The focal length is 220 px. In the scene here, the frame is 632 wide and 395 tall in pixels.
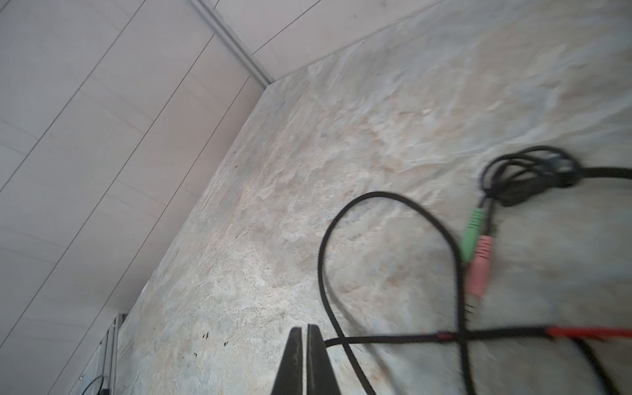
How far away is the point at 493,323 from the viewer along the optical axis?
0.122 metres

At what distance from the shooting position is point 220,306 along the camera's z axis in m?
0.302

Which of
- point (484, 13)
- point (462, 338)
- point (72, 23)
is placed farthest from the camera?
point (72, 23)

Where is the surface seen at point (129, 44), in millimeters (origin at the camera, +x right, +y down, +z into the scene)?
(-393, -356, 502)

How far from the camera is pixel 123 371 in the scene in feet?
1.350

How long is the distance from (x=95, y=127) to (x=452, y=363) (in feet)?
2.329

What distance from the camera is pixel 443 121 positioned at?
7.95 inches

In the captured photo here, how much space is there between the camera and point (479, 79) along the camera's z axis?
0.648 ft

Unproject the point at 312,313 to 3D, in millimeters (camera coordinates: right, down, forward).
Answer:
(7, 85, 202)

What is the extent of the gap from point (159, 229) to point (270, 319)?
516 millimetres

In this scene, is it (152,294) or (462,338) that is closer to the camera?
(462,338)

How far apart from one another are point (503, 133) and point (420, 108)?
8.2cm

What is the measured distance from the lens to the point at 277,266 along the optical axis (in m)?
0.262

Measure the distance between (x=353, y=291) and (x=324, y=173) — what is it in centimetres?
14.7

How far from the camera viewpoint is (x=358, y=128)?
27.9 centimetres

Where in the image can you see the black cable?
[321,260]

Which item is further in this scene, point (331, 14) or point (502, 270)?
point (331, 14)

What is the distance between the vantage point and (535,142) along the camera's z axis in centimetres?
14.8
